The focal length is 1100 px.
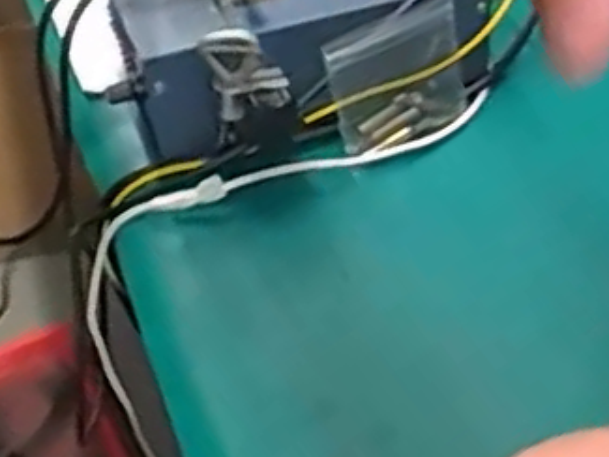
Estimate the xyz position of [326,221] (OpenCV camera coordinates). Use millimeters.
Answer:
(11, -3, 531)

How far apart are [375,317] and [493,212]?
0.277ft

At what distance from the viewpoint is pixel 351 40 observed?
51.5 cm

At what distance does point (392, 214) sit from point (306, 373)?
99mm

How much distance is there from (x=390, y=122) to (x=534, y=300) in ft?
0.373

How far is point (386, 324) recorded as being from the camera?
0.501 meters

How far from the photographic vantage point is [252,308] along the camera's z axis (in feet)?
1.659

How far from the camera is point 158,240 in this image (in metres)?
0.528

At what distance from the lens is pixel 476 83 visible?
0.564m

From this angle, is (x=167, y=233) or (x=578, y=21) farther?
(x=167, y=233)

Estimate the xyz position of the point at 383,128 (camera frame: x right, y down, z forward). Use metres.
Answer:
(0.039, -0.049, 0.538)

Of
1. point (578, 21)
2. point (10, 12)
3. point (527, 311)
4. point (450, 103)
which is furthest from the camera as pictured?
point (10, 12)

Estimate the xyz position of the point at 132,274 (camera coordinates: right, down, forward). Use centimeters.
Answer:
(-7.8, 2.1, 52.2)

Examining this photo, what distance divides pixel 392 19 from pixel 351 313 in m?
0.143

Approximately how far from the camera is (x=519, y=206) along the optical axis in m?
0.541

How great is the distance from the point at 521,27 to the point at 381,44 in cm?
13.2

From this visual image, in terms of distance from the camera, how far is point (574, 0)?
0.589 ft

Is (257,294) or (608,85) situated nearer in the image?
(257,294)

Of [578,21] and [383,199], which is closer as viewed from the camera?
[578,21]

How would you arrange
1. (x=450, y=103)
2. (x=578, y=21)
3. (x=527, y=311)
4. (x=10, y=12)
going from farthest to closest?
(x=10, y=12) → (x=450, y=103) → (x=527, y=311) → (x=578, y=21)

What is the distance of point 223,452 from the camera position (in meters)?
0.439

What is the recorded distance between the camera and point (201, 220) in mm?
532

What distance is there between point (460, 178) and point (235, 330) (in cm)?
13.9
